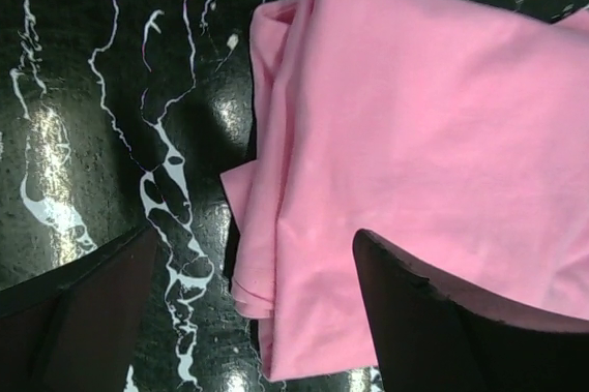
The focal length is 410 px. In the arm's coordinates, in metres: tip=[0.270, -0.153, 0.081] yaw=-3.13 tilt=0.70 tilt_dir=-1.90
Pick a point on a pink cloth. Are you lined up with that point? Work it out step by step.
Pink cloth: pixel (421, 115)
Where the gripper would land if lowered vertically: (219, 197)
Error right in the picture ≈ 0.099 m
Error up in the picture ≈ 0.045 m
Picture right, in the arm's axes = (cos(yaw), sin(yaw)) = (cos(-3.13), sin(-3.13)) = (-1.000, -0.012)
Picture up, in the arm's axes = (-sin(yaw), cos(yaw)) = (0.012, -1.000)
Move = error right × picture right + error up × picture up = 0.099 × (-1.000, -0.012) + 0.045 × (0.012, -1.000) = (-0.098, -0.046) m
Target = tip + move = (0.270, -0.153) + (-0.098, -0.046) = (0.172, -0.199) m
Distance to move = √((-0.098)² + (-0.046)²) = 0.108 m
Lined up (within 0.02 m)? 0.108 ≥ 0.02, so no
